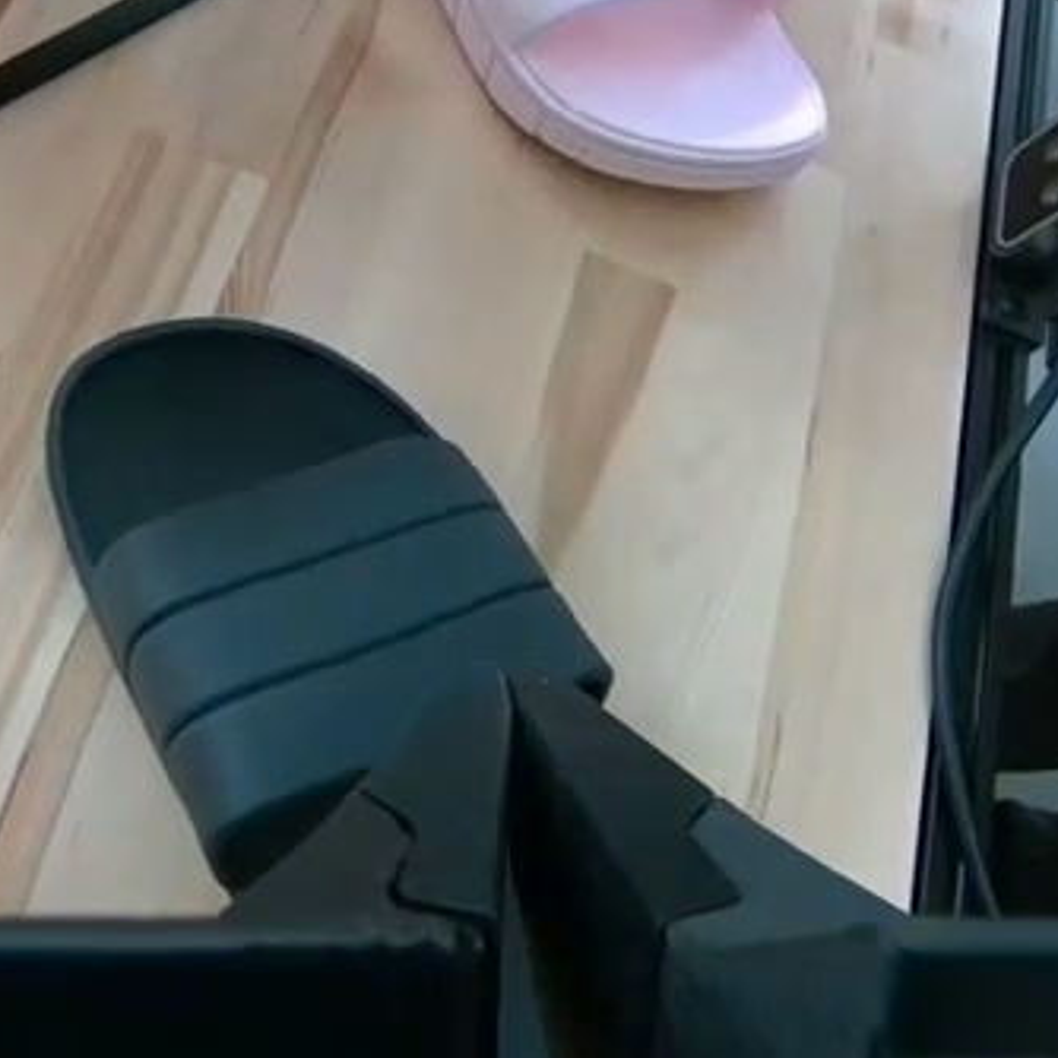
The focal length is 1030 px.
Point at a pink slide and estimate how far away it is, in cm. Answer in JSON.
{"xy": [628, 52], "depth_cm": 32.2}
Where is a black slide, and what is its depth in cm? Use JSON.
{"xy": [299, 546], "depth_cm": 21.0}
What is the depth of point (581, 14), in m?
0.30
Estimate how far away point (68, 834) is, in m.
0.23
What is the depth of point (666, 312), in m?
0.31
